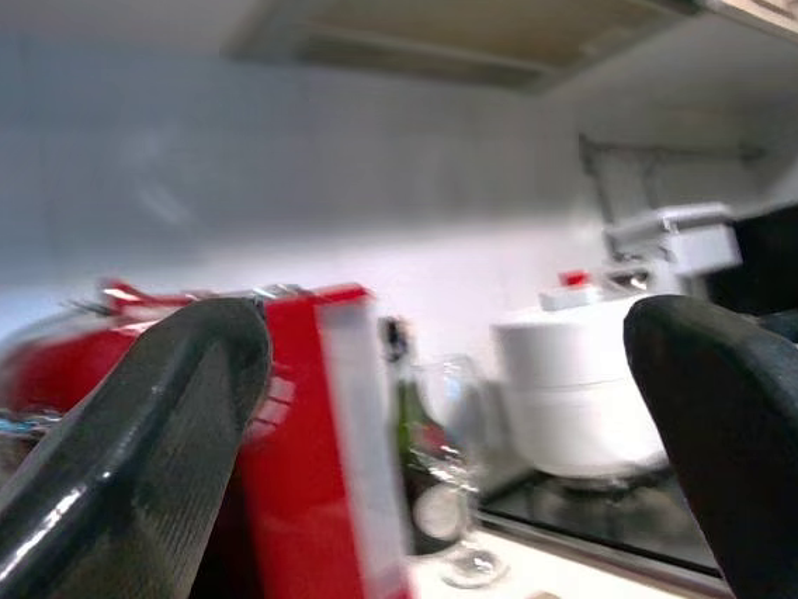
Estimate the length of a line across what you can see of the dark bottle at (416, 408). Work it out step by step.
Actual size ~ 24.2 cm
Opposite edges: (402, 322), (440, 550)
Size in the image = sqrt((440 - 402)**2 + (550 - 322)**2) = 231 px
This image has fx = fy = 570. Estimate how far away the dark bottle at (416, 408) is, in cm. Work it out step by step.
Depth = focal length * actual size / size in the image = 570 * 24.2 / 231 = 59.7 cm
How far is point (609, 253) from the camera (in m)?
1.05
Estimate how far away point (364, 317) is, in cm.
45.8
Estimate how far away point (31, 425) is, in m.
0.34
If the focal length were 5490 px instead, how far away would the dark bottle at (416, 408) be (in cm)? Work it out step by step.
Depth = focal length * actual size / size in the image = 5490 * 24.2 / 231 = 575.1 cm
